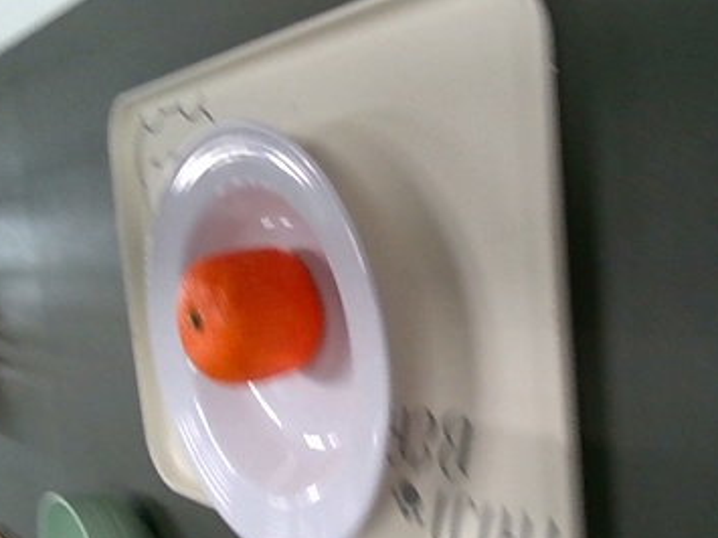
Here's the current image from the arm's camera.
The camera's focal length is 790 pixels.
Question: Would a ruler show the orange as wider than 20 cm? Answer yes or no.
Answer: No.

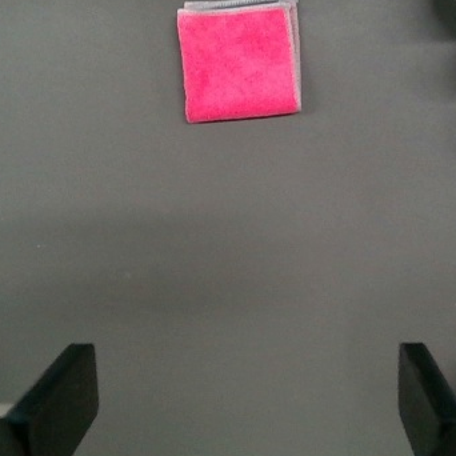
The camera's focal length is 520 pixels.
Question: Would a ruler show the pink cloth as wider than 7 cm? Answer yes or no.
Answer: Yes.

